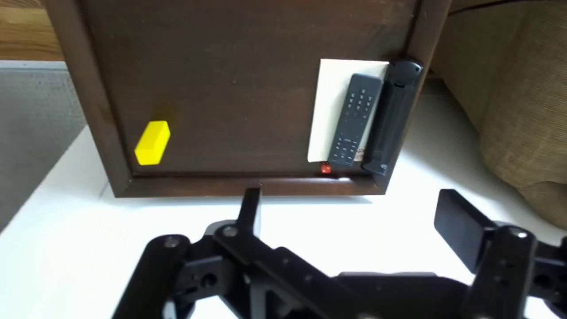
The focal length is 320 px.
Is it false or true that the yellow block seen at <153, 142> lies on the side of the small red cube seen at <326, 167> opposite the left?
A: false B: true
A
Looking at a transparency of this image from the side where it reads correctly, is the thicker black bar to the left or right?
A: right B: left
A
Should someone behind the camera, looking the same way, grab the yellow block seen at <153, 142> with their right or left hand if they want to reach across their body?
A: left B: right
B
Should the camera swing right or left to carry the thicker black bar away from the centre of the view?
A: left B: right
A
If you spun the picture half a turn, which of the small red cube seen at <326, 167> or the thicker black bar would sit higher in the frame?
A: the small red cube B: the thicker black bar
A
